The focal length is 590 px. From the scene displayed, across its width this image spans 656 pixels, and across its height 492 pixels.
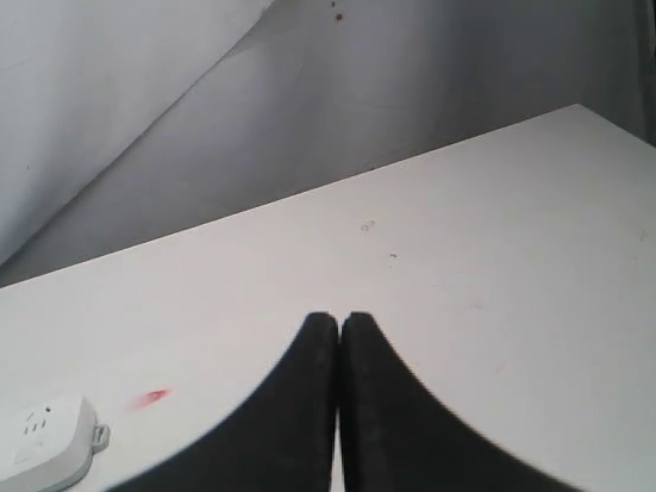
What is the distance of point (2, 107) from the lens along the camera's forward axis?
30.48 inches

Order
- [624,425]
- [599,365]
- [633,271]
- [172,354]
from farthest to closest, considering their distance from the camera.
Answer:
[172,354]
[633,271]
[599,365]
[624,425]

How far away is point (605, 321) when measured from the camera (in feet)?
1.24

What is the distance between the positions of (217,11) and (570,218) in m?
0.52

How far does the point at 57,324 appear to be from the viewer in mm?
597

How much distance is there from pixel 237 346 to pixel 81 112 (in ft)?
1.59

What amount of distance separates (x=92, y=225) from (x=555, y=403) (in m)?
0.74

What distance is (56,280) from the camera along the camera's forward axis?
69.1 centimetres

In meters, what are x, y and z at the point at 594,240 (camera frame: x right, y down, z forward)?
(0.204, -0.005, 0.452)

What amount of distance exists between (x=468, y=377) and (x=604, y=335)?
3.43 inches

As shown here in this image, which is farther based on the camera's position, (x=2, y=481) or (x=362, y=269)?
(x=362, y=269)

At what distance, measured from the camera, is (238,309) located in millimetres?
521

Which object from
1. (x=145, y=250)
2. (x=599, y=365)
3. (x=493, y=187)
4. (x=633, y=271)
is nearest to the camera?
(x=599, y=365)

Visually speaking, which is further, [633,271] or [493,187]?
[493,187]

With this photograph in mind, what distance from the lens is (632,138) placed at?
0.57 m

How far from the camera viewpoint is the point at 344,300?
483 mm

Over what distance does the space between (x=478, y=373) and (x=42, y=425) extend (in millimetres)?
300

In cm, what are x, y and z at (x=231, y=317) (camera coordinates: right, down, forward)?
(-8.4, 6.2, 51.3)

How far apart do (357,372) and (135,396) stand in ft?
1.34

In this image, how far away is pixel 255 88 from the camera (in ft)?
2.68

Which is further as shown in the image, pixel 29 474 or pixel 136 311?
pixel 136 311

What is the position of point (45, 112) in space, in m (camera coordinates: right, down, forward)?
(-0.376, -0.178, 0.785)

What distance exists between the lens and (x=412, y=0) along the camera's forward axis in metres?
0.79
